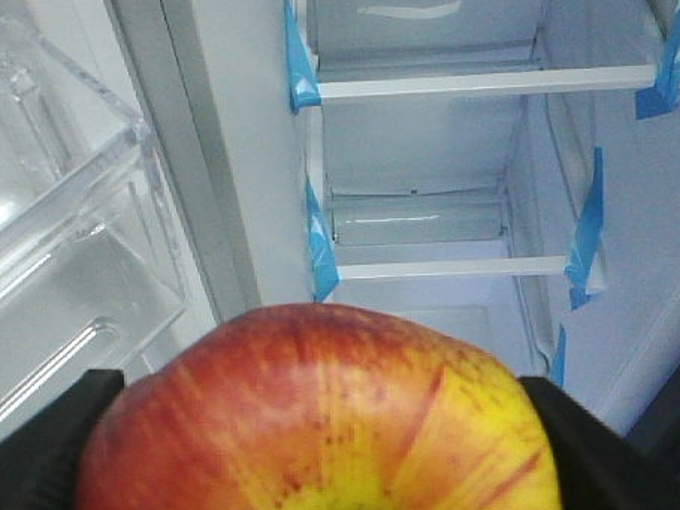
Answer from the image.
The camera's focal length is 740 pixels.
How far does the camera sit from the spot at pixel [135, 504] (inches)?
3
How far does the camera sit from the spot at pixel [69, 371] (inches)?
9
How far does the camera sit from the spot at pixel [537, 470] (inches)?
4
